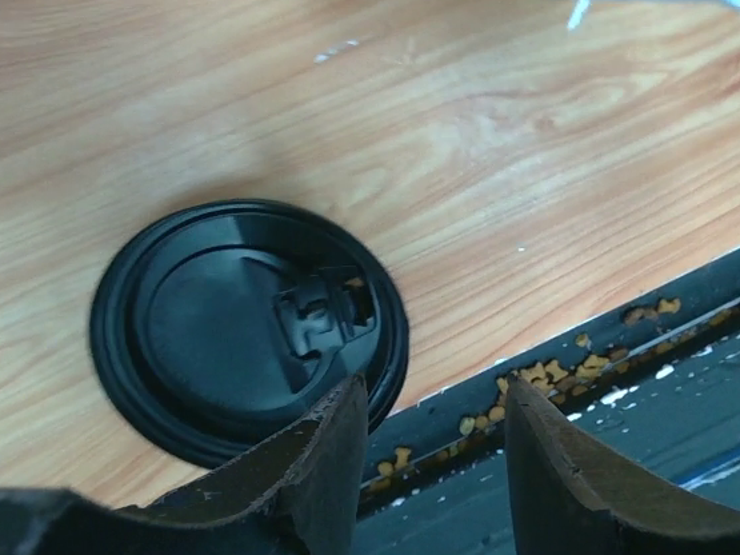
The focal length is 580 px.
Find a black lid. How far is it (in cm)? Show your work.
Position in the image: (248, 308)
Endpoints: (94, 363), (397, 291)
Size in pixels = √((397 - 94)² + (363 - 291)²) = 311 px
True size ≈ 9.4 cm
Distance = focal length · true size / size in pixels = 580 · 9.4 / 311 = 17.5 cm
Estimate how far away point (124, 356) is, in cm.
17.6
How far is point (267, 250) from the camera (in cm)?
17.6
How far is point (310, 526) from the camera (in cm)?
7.7
